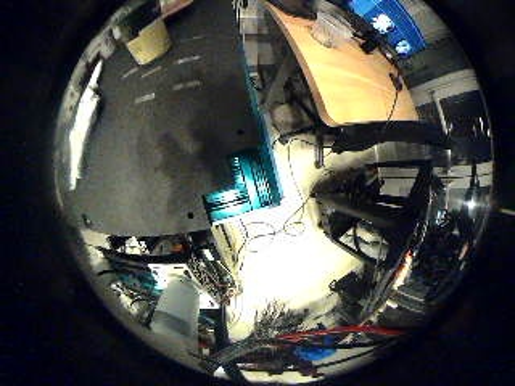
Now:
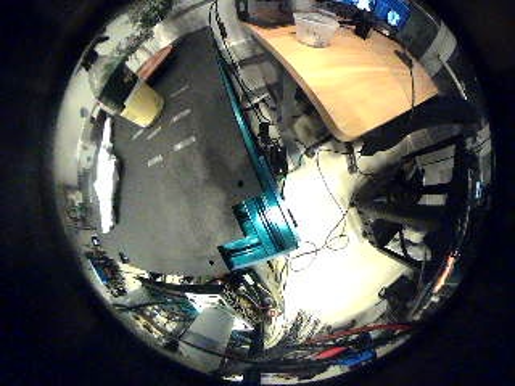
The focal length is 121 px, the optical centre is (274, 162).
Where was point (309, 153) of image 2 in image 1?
[283, 140]
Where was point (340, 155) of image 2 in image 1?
[310, 149]
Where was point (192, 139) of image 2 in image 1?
[196, 82]
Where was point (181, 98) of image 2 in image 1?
[191, 45]
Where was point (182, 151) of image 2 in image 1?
[182, 92]
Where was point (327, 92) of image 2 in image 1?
[323, 82]
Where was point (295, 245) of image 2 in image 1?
[278, 202]
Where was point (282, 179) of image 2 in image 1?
hidden
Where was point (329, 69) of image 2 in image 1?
[330, 67]
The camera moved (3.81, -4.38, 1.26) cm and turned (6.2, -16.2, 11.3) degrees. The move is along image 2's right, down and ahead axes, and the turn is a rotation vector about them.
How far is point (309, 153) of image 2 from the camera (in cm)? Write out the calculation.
Match in image 1: (283, 140)
Lens distortion: small
Corrected for the turn = (283, 140) rotated by (-6.2, 16.2, -11.3) degrees = (315, 148)
Parallax in x = 315 − 309 = 6 px, too small to triangulate
Depth ≈ 88.9 cm
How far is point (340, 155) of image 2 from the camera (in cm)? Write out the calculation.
Match in image 1: (310, 149)
Lens distortion: too large to triangulate
Depth ≈ 94.8 cm
